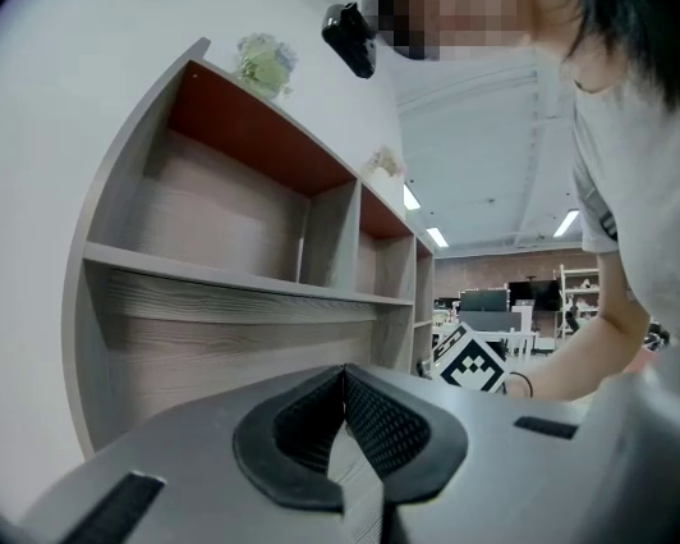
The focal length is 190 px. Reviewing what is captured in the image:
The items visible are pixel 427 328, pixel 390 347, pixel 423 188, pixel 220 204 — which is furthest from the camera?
pixel 423 188

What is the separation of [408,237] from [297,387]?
55.0 centimetres

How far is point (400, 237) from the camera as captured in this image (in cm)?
57.3

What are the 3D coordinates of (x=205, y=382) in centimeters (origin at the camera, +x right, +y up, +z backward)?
(-19.8, -16.1, -22.4)

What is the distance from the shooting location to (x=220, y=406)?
2.43 inches

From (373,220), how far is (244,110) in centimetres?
37.2

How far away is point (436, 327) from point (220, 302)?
8.849ft

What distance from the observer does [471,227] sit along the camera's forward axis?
3575 mm

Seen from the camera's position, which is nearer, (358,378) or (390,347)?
(358,378)

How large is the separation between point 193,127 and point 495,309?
281.0cm

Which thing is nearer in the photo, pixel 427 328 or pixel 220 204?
pixel 220 204

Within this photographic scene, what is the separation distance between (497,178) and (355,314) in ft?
9.928

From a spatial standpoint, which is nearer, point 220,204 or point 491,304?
point 220,204

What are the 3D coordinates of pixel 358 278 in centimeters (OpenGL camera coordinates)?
(5.2, -1.8, -54.0)

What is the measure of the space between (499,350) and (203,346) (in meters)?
3.005

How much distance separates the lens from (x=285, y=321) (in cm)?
33.3

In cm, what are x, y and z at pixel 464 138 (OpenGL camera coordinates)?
(135.0, 145.4, -163.0)

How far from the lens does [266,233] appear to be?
321 mm

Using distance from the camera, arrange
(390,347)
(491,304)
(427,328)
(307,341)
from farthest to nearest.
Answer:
1. (491,304)
2. (427,328)
3. (390,347)
4. (307,341)

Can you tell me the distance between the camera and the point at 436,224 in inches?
147.09

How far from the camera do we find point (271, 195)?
12.91 inches

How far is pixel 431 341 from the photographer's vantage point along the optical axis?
69.0 cm

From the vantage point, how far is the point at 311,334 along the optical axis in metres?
0.391
